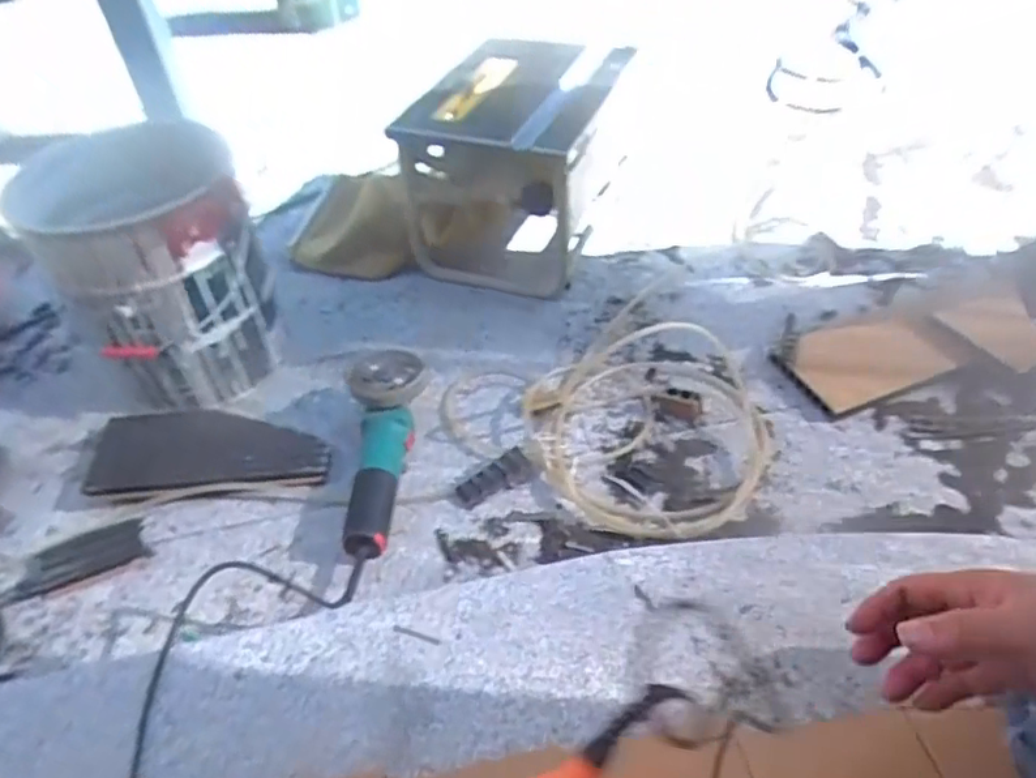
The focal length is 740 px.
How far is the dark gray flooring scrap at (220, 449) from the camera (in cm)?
102.6
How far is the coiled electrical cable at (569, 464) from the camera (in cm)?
102.5
